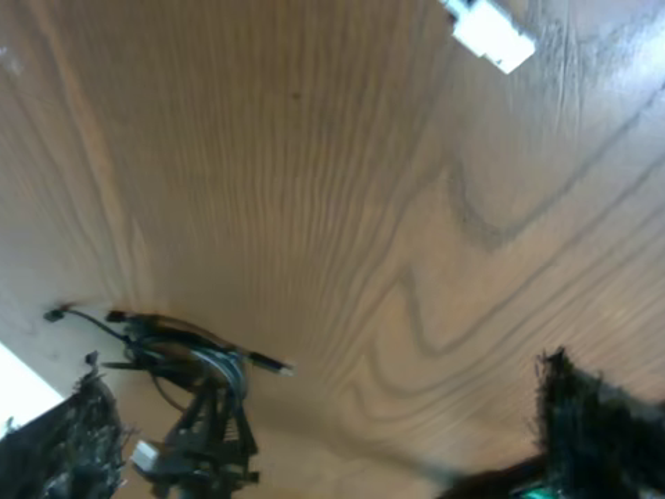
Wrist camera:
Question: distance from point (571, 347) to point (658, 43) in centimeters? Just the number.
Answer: 20.2

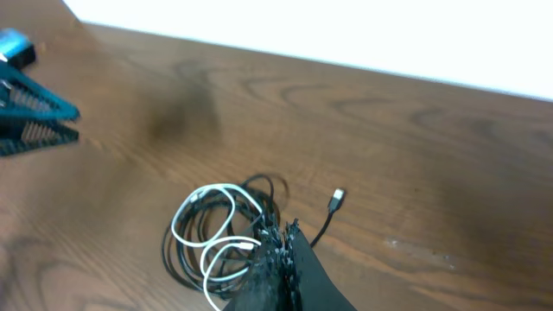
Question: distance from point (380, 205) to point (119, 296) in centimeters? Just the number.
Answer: 40.0

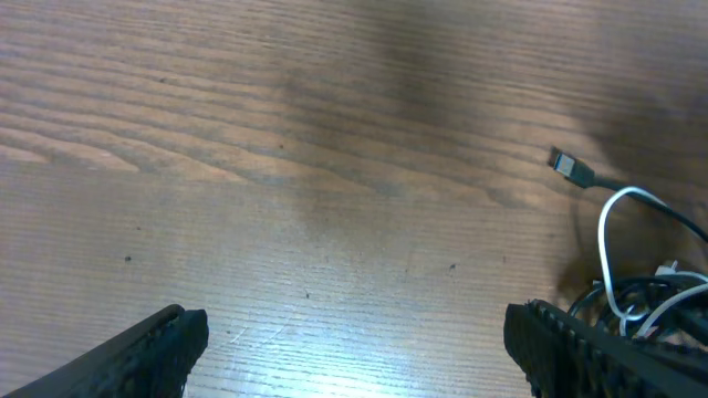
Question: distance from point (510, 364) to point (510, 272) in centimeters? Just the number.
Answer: 6.1

